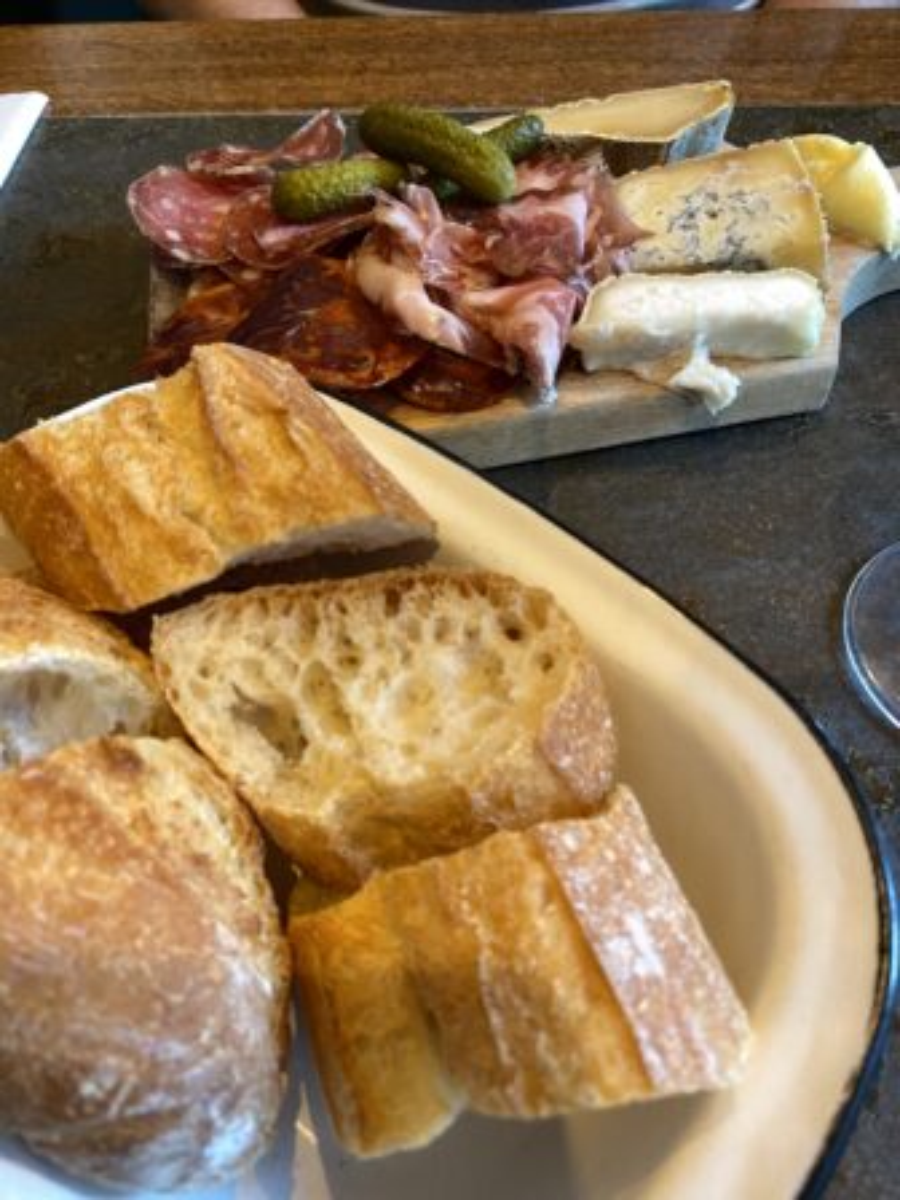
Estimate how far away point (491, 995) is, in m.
0.16
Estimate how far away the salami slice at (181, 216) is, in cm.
35.2
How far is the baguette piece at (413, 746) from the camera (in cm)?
20.0
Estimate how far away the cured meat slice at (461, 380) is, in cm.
30.5
